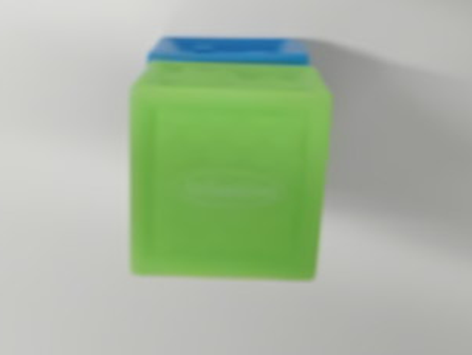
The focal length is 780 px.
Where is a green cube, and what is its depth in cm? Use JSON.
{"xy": [228, 137], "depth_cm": 21.1}
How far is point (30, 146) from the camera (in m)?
0.321
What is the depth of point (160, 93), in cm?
20.9
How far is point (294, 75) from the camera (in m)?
0.240
